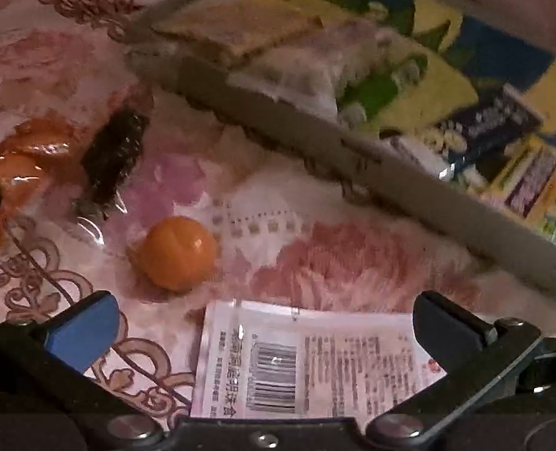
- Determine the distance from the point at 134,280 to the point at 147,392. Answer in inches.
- My estimate is 2.2 inches.
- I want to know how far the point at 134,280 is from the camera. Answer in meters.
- It's roughly 0.204 meters from the lens.
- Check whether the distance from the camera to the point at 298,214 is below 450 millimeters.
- yep
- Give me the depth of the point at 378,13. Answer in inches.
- Close to 15.3 inches.
